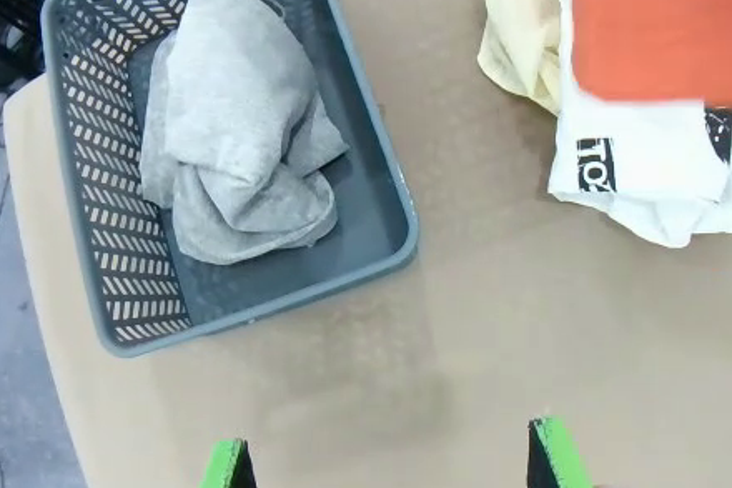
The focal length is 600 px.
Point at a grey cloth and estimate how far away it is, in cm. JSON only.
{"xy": [242, 135], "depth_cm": 38.6}
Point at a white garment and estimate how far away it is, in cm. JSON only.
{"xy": [644, 164], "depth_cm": 37.7}
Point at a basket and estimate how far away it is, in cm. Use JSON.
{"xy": [153, 297], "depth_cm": 45.4}
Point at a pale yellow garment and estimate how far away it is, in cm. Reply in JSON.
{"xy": [519, 44], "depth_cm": 42.4}
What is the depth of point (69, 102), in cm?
40.9
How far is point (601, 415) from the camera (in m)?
0.435
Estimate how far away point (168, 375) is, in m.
0.500
